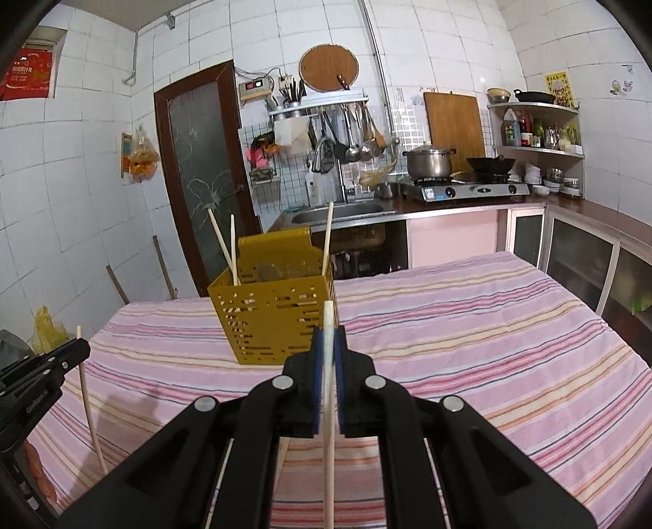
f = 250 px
Of the paler chopstick at (329, 440) and the pot at (431, 162), which one is farther from the camera?
the pot

Of pixel (181, 149) and the holder at (276, 322), which one is farther from the camera?
pixel (181, 149)

Of pixel (270, 445) and pixel (338, 298), which one is farther from the camera?
pixel (338, 298)

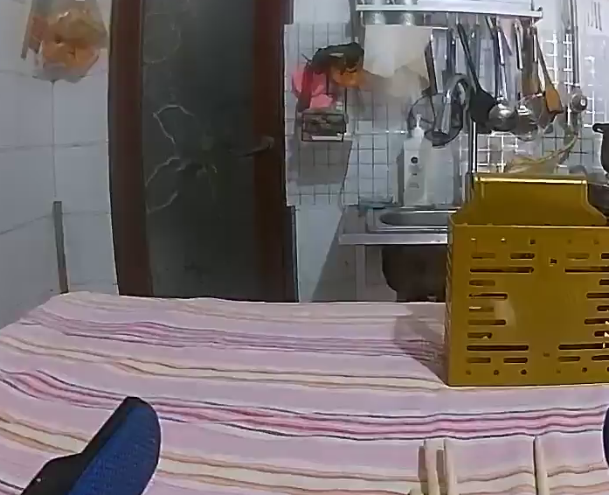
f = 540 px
Of pixel (224, 170) and the pink striped cloth at (248, 394), which one is farther from the camera?
pixel (224, 170)

Of pixel (335, 143) and pixel (107, 322), which one is farther from the camera?
pixel (335, 143)

Of pixel (246, 51) and pixel (475, 207), which one is farther from the camera?
pixel (246, 51)

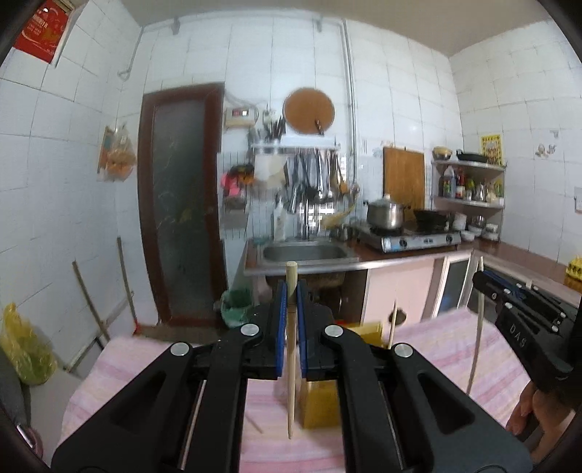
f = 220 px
Of the pink striped tablecloth at (437, 349) and the perforated yellow utensil basket at (320, 404), which one is farther from the camera?
the pink striped tablecloth

Of pixel (208, 203) and pixel (359, 349), which one is farther from the camera?
pixel (208, 203)

